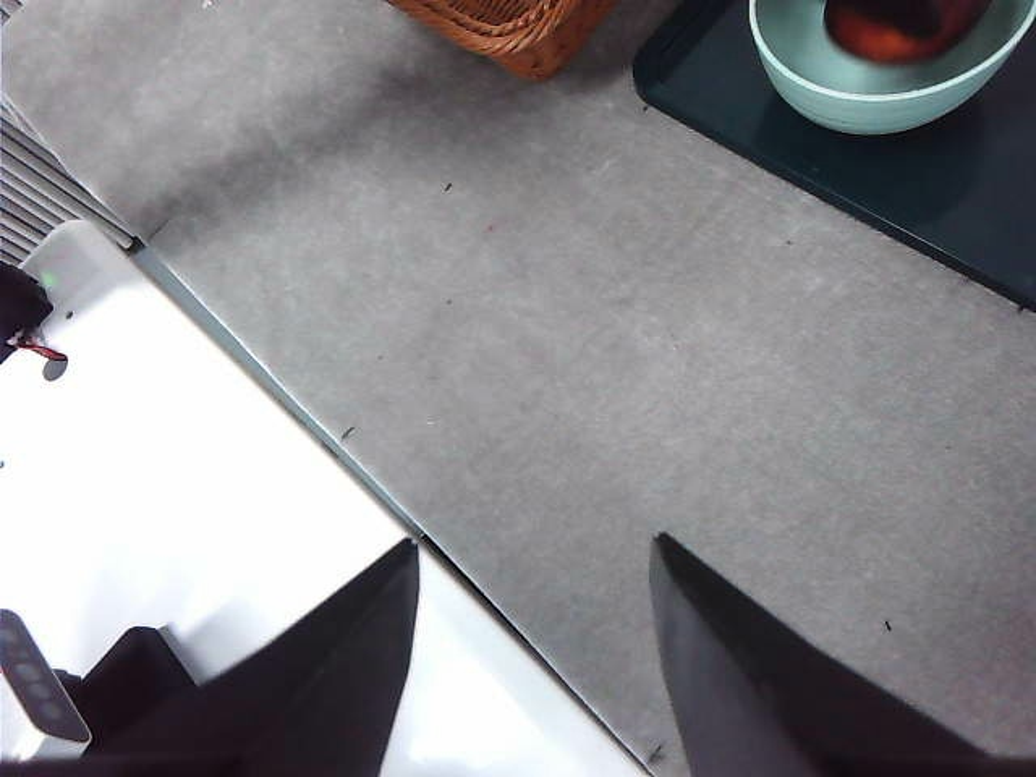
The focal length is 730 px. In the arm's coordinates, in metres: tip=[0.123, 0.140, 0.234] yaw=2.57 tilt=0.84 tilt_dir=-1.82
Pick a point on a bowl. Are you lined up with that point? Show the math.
Bowl: pixel (881, 73)
Spot straight below the gripper: (693, 653)
Gap right in the picture ≈ 0.117 m
Gap up in the picture ≈ 0.275 m
Picture right, in the arm's axes = (cos(yaw), sin(yaw)) = (cos(2.57), sin(2.57)) = (-0.841, 0.541)
Picture up, in the arm's axes = (-sin(yaw), cos(yaw)) = (-0.541, -0.841)
Move = gap right * picture right + gap up * picture up = 0.117 * (-0.841, 0.541) + 0.275 * (-0.541, -0.841) = (-0.247, -0.168) m
Target = tip + move = (0.123, 0.140) + (-0.247, -0.168) = (-0.124, -0.028) m
Distance to move = sqrt((-0.247)^2 + (-0.168)^2) = 0.299 m
Lined up (within 0.02 m)? 0.299 >= 0.02, so no
